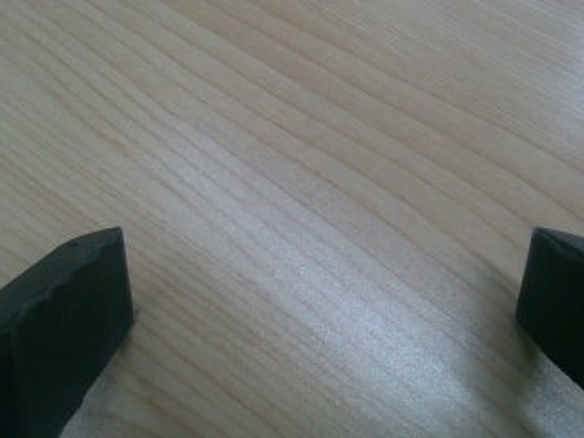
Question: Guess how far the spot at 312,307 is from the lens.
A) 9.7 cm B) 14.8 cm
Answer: A

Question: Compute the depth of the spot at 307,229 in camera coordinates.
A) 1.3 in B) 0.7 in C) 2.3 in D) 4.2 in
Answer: D

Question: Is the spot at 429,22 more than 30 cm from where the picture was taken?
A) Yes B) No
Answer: B

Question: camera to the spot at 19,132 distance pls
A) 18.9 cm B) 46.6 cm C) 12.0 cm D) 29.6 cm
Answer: C

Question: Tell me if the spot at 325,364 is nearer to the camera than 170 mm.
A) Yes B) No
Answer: A

